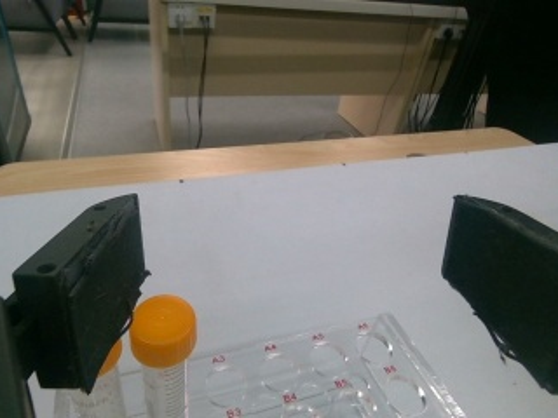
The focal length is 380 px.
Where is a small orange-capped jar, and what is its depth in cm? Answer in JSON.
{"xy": [163, 335], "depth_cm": 11.5}
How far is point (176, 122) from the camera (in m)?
1.767
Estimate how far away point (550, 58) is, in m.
1.159
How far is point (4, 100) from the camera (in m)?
1.405
